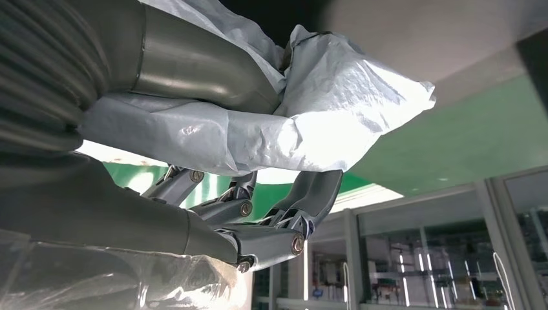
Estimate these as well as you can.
(1) For this image, determine the depth of the spot at (359, 39). Give it in inches.
Solution: 8.5
